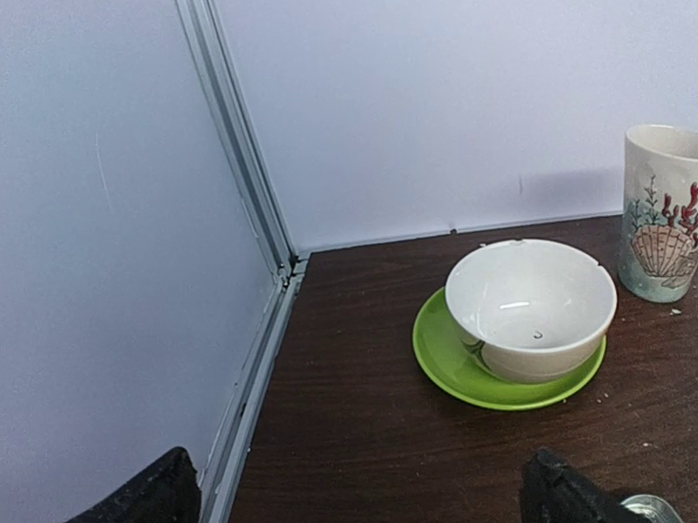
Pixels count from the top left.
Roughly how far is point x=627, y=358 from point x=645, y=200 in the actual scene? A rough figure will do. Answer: 12 centimeters
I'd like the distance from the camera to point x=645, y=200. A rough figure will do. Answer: 24 centimeters
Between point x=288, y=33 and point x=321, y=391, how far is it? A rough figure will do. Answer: 37 centimeters
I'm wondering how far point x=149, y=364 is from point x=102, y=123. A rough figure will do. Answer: 18 centimeters
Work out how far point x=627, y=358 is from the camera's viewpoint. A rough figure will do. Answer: 24 centimeters
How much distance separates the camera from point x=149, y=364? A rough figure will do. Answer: 26 centimeters
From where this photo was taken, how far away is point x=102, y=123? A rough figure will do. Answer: 24 centimeters
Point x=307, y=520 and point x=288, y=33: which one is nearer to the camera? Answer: Point x=307, y=520
